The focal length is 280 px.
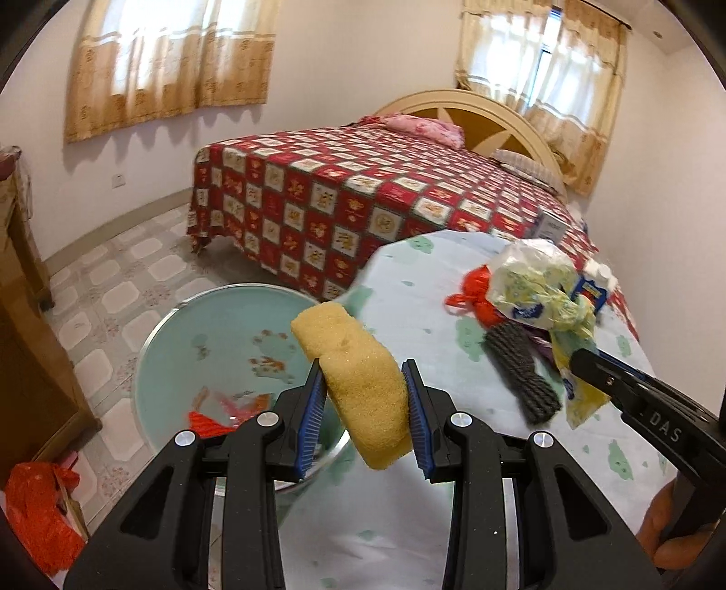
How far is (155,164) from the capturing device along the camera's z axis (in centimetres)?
130.1

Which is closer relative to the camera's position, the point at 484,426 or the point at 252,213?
the point at 484,426

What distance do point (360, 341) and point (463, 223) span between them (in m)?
0.580

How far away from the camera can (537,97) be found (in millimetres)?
1574

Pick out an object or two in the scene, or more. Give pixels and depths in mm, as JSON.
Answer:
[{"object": "bed", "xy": [363, 200], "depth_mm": 689}, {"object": "yellow sponge", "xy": [354, 368], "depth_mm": 108}, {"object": "pale green trash bin", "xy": [181, 345], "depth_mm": 266}]

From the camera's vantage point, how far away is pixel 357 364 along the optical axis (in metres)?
0.109

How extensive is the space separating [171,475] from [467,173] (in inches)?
54.54

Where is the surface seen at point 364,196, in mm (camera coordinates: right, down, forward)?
(3, -258, 681)

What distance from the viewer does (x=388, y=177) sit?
0.732 metres

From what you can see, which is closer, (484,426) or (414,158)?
(484,426)

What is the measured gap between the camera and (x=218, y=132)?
160.8 cm

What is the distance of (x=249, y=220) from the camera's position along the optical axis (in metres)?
0.947

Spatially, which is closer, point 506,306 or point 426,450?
point 426,450

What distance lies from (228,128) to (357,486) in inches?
90.85

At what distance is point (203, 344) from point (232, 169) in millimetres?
822

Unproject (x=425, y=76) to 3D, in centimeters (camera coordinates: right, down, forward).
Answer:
(57.0, -204.5, 193.0)

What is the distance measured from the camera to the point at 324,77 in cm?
213.8

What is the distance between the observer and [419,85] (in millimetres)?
2008
